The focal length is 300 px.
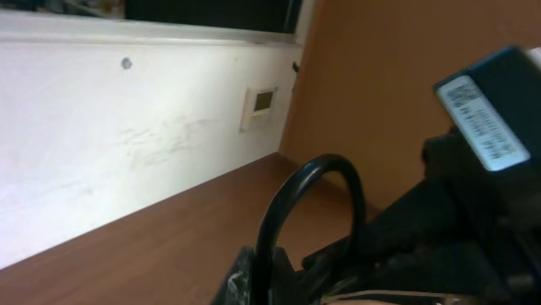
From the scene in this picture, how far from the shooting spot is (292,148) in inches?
42.01

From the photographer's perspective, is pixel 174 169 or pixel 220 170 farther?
pixel 220 170

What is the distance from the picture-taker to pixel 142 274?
0.534 meters

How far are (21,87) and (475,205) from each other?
52.4 cm

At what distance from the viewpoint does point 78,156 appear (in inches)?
20.07

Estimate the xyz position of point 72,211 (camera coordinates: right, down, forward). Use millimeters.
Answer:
(-368, 109, 544)

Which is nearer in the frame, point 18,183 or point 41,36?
point 41,36

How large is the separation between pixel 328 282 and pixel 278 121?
883mm

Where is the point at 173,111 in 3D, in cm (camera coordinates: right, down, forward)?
(-20.6, -8.8, 63.3)

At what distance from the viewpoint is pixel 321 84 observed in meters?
0.947

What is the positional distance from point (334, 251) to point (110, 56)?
49.1 centimetres

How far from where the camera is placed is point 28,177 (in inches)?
18.10

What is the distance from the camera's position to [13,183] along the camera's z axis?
44.7 cm

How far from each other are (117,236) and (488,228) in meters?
0.638

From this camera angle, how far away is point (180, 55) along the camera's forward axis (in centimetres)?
59.0

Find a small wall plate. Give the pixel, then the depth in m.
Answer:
(260,100), 0.861 m

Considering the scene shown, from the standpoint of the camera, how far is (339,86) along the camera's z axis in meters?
0.913

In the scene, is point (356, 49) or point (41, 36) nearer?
point (41, 36)
